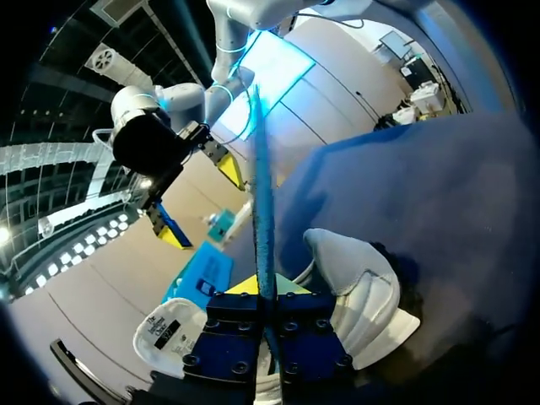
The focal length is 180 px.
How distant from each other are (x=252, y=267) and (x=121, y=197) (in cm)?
741.4

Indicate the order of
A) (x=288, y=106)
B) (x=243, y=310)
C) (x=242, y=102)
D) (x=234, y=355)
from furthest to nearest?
(x=288, y=106), (x=242, y=102), (x=243, y=310), (x=234, y=355)

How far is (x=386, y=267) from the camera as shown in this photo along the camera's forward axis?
0.09m

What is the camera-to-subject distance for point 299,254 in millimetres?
337

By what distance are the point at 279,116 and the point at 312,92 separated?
0.54 metres

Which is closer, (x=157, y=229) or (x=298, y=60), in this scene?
(x=157, y=229)

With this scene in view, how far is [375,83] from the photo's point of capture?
1.69 m

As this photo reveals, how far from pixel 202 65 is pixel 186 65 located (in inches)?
20.66

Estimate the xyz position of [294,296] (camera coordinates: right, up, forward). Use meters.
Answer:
(0.012, -0.043, 0.077)

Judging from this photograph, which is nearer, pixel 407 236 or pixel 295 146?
pixel 407 236

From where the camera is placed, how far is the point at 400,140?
0.913ft

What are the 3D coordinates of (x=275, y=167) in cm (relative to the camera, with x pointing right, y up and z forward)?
(8.7, 47.9, 214.8)

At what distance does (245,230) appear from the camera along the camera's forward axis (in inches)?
34.66

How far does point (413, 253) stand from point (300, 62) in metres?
1.69

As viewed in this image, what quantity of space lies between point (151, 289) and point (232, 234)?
4.133ft

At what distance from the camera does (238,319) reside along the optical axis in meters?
0.07

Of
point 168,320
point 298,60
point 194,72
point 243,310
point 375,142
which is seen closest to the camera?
point 243,310

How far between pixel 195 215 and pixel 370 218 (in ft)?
8.27

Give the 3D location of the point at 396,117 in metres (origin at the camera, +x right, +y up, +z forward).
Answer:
(1.511, 1.053, 1.513)

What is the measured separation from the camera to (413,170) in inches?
8.13

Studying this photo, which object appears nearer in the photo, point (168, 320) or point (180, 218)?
point (168, 320)

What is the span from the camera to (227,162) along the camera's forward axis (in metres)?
0.17

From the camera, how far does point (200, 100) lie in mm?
301
